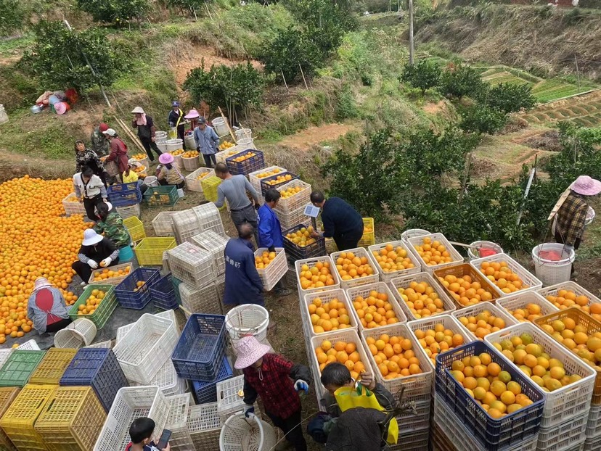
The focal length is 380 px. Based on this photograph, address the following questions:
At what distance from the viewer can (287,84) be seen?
18031 millimetres

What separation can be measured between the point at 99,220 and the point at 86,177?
100 centimetres

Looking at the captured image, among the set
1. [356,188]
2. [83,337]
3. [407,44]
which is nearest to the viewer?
[83,337]

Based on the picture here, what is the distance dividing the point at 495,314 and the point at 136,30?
19.2 meters

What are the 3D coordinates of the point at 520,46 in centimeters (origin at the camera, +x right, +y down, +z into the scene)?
(2619, -2127, 4478)

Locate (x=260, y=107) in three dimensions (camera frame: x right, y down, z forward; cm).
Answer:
(-161, -470, 1501)

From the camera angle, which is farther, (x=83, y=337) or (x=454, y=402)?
(x=83, y=337)

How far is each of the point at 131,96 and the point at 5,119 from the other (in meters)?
4.24

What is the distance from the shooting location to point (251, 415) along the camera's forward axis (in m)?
4.12

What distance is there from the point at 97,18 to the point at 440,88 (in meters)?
21.8

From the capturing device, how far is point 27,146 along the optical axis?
40.6 feet

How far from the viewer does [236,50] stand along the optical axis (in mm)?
19656

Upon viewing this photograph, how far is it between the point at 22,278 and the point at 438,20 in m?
69.1

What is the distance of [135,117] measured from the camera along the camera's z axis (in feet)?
42.1

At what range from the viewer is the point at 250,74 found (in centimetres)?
1454

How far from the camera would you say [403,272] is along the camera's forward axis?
534 cm

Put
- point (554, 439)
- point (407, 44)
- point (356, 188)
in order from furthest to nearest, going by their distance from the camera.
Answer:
point (407, 44), point (356, 188), point (554, 439)

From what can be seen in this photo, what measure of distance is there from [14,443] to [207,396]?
215cm

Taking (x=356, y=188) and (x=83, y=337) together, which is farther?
(x=356, y=188)

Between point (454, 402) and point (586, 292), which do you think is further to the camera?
point (586, 292)

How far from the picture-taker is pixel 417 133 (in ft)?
47.6

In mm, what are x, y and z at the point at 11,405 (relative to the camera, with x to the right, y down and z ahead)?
(-3241, 2026, 4230)

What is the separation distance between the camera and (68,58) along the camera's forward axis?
12492mm
